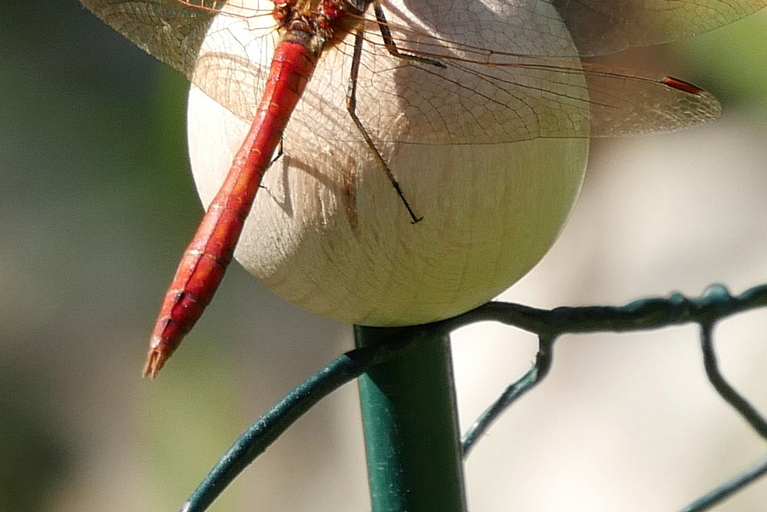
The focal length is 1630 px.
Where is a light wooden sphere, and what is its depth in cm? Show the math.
Pixel: (443, 183)
Edges: (238, 257), (570, 39)
Size in pixels = sqrt((570 - 238)^2 + (257 - 39)^2) = 397 px
Physical size: about 2.7 cm
Depth = focal length * physical size / size in pixels = 1630 * 2.7 / 397 = 11.1 cm
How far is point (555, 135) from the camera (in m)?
0.110
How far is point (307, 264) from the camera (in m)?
0.108
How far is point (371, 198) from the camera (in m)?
0.105
